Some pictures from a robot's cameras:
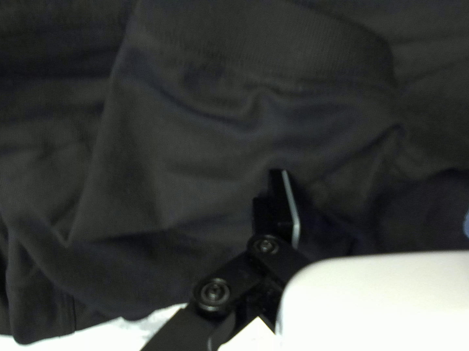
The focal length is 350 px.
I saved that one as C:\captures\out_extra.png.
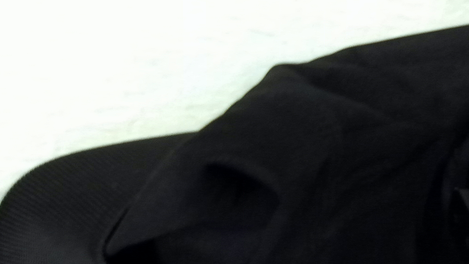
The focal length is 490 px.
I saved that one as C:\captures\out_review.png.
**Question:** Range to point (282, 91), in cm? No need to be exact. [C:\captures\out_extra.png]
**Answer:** About 14 cm

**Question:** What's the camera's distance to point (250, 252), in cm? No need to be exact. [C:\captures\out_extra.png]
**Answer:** About 10 cm

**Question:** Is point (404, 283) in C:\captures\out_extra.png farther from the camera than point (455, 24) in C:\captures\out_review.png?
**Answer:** No

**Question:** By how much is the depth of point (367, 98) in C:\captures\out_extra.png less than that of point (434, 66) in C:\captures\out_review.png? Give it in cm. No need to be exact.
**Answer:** 3 cm

